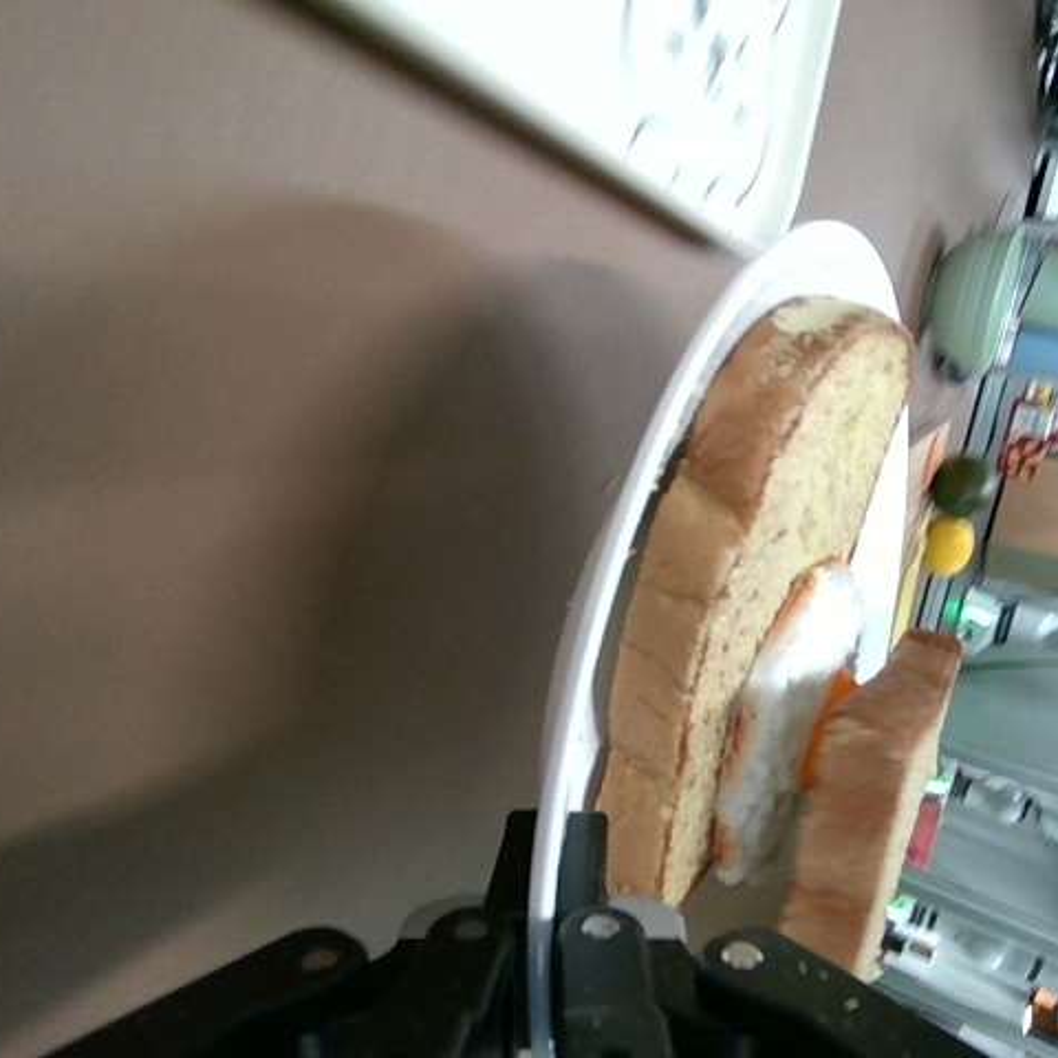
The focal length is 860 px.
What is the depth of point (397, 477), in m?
0.183
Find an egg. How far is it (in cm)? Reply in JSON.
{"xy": [790, 706], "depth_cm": 19.0}
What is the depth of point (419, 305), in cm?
17.4
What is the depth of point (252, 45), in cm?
12.6
